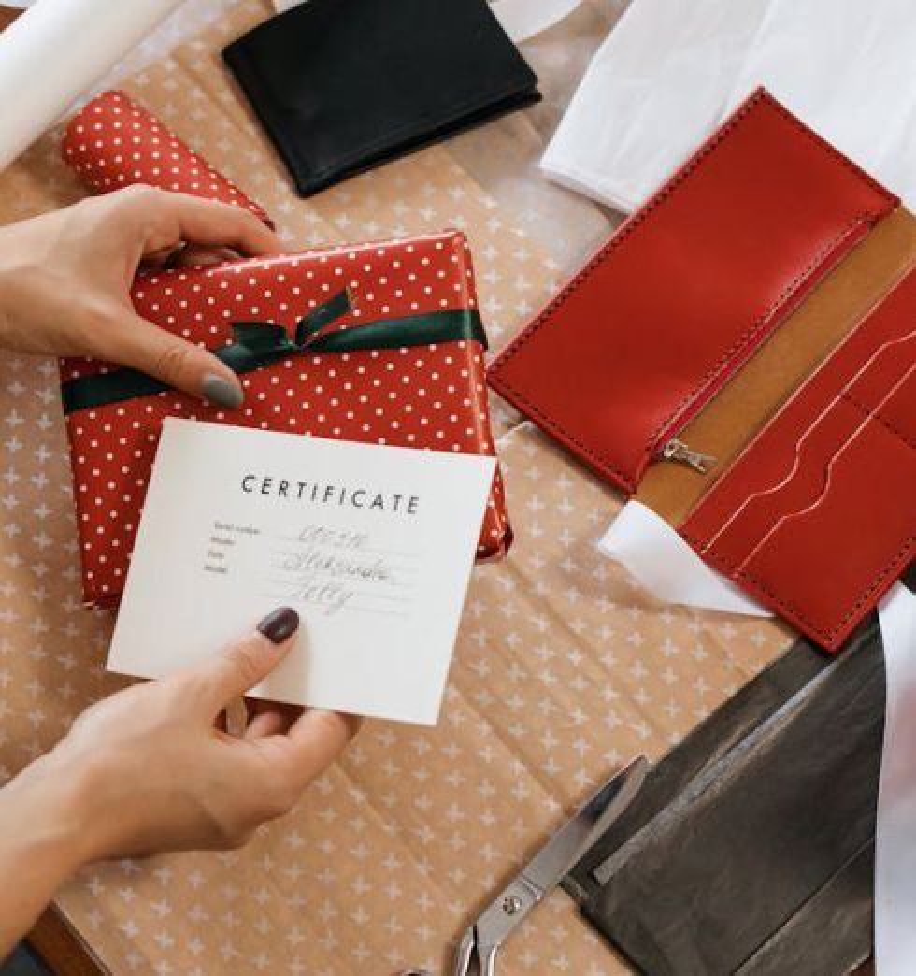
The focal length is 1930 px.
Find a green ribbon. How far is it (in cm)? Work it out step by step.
Location: (281, 344)
Endpoints: (60, 389), (475, 311)
Apparent span = √((475 - 60)² + (389 - 311)²) = 422 px
Actual span ≈ 18.4 cm
Distance = focal length × actual span / apparent span = 1930 × 18.4 / 422 = 84.2 cm
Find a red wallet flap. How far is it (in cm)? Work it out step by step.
Location: (688, 288)
Endpoints: (550, 430), (830, 146)
Apparent span = √((830 - 550)² + (430 - 146)²) = 399 px
Actual span ≈ 19.6 cm
Distance = focal length × actual span / apparent span = 1930 × 19.6 / 399 = 94.8 cm
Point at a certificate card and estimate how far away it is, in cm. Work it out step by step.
Location: (307, 561)
Endpoints: (135, 546), (468, 580)
Apparent span = √((468 - 135)² + (580 - 546)²) = 335 px
Actual span ≈ 14.2 cm
Distance = focal length × actual span / apparent span = 1930 × 14.2 / 335 = 81.8 cm
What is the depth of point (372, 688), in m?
0.810
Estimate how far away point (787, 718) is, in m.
0.914
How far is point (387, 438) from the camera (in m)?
0.834
